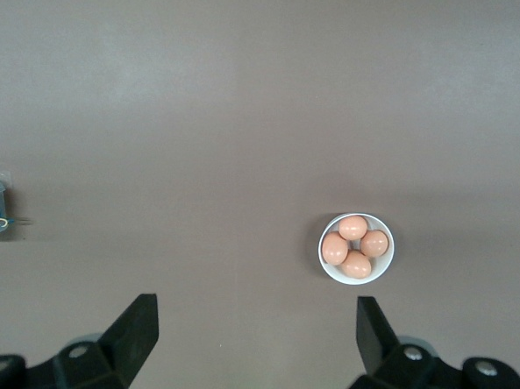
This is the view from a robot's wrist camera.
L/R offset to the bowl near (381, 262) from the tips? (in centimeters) 17 cm to the right
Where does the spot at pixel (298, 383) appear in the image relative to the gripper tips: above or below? below
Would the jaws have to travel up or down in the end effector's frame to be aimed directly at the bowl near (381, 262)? down
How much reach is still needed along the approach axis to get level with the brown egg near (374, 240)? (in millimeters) 359 mm
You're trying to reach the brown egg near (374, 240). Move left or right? right
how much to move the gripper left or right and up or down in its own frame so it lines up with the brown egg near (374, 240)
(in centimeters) 16 cm to the right, 8 cm down
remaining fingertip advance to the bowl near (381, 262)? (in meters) 0.37 m
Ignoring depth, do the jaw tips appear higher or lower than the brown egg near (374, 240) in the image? lower
